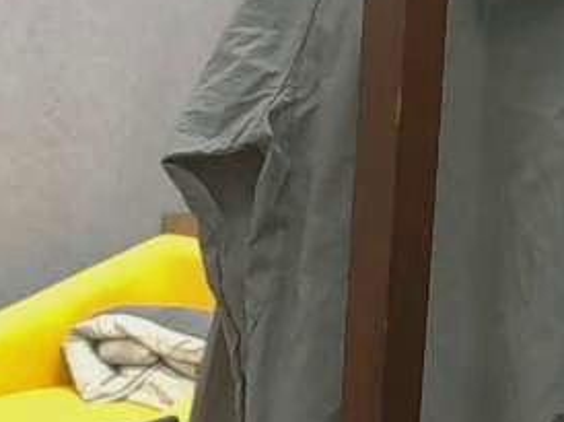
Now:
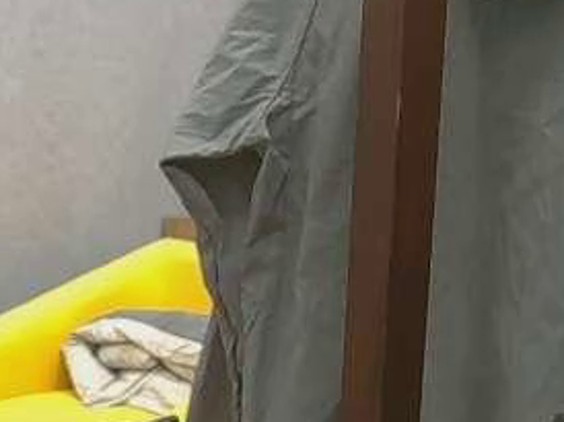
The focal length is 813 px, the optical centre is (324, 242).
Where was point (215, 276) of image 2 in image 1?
[218, 275]
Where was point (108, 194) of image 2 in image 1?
[108, 190]
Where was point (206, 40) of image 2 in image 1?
[208, 36]
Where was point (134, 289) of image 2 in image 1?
[135, 284]
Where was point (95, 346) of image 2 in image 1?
[95, 342]
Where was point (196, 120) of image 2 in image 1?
[198, 117]
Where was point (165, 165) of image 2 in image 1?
[167, 163]
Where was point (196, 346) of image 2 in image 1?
[197, 342]
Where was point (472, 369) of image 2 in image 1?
[476, 365]
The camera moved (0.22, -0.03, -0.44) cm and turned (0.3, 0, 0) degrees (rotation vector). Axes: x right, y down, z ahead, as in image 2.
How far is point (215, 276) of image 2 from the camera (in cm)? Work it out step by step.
Match in image 1: (218, 275)
Lens distortion: small
With the camera's turn undone = (218, 275) rotated by (-0.3, 0, 0) degrees = (218, 279)
Disparity in x = 218 - 215 = 3 px, too small to triangulate
Depth ≈ 64.6 cm
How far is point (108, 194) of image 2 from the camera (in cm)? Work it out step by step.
Match in image 1: (108, 190)
Lens distortion: small
With the camera's turn undone = (108, 190) rotated by (-0.3, 0, 0) degrees = (108, 194)
Disparity in x = 108 - 108 = 0 px, too small to triangulate
Depth ≈ 233.4 cm
